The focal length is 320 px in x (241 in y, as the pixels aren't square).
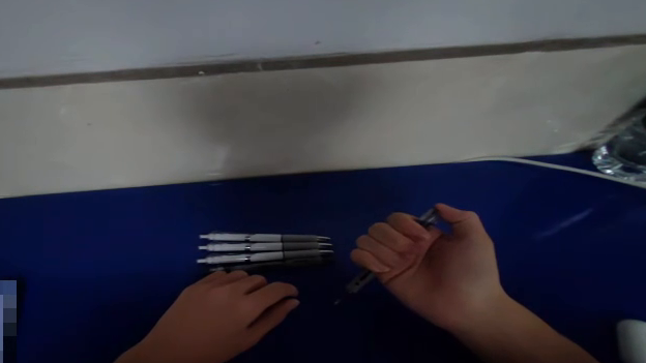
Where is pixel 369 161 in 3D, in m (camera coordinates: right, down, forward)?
(0.057, -0.032, 0.462)

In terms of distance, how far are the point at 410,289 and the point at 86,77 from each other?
37.7cm

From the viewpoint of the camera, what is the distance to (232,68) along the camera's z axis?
30.9 cm

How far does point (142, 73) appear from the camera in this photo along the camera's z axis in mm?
288

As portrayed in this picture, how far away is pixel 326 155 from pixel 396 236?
198 mm

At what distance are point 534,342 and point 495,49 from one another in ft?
1.097

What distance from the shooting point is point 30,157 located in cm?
33.2

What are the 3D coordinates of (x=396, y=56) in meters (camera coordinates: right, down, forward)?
(0.065, -0.155, 0.349)

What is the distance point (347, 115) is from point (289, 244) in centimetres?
21.3

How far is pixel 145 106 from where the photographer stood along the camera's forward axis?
1.124 feet

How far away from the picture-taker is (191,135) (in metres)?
0.378

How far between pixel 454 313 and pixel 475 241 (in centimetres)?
7.4

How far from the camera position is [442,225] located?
304 mm

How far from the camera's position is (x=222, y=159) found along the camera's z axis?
0.404 metres

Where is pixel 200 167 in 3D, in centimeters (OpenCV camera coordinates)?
(-16.1, -2.4, 40.4)

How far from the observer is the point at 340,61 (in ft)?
1.099

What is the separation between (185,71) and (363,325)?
353 millimetres

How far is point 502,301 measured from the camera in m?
0.251
